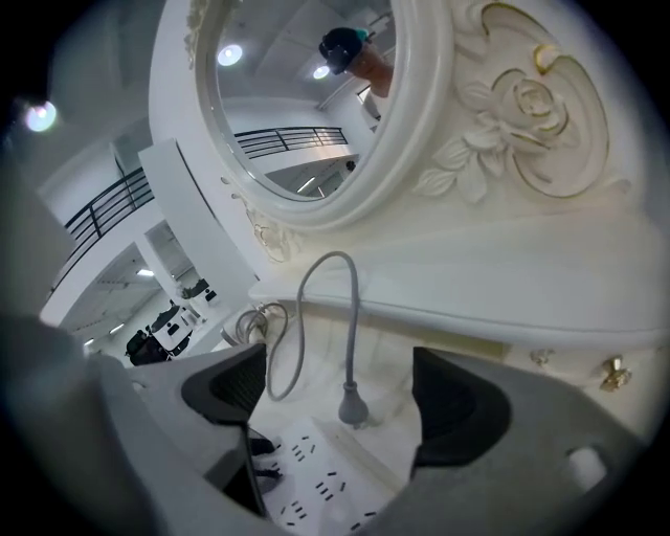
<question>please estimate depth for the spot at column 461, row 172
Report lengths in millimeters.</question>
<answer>The depth is 115 mm.</answer>
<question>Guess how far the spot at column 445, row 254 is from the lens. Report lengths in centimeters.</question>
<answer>I'd say 13.8 cm.</answer>
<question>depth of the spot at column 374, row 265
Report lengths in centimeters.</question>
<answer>Approximately 19.3 cm.</answer>
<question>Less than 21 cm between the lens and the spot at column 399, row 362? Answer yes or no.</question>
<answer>yes</answer>
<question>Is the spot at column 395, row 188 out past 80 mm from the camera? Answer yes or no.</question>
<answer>yes</answer>
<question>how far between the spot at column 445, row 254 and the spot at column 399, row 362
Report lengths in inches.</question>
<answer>Estimated: 5.0 in.</answer>
